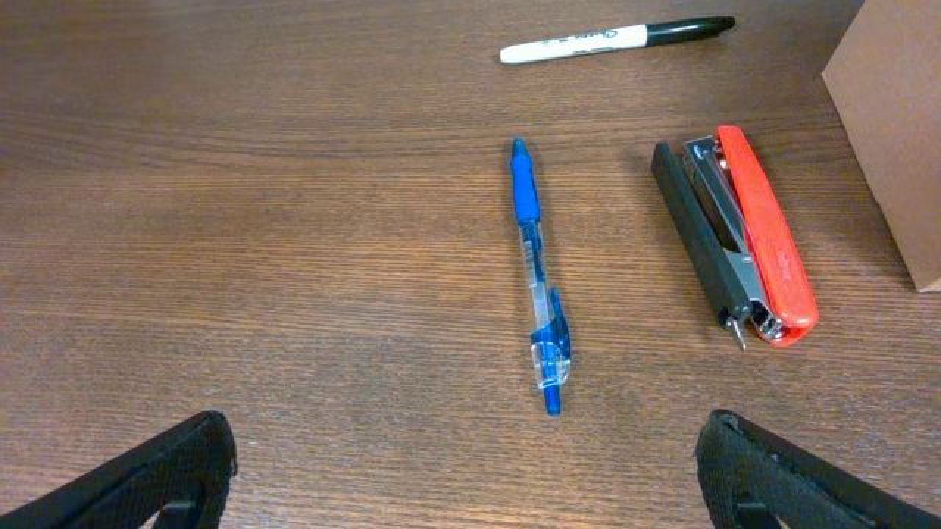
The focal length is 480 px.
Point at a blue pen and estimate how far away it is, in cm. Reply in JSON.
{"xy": [550, 344], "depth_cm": 19.3}
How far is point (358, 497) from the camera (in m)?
0.183
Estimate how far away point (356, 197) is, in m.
0.261
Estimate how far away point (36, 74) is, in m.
0.376
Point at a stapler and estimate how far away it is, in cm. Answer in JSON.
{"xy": [716, 191], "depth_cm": 20.7}
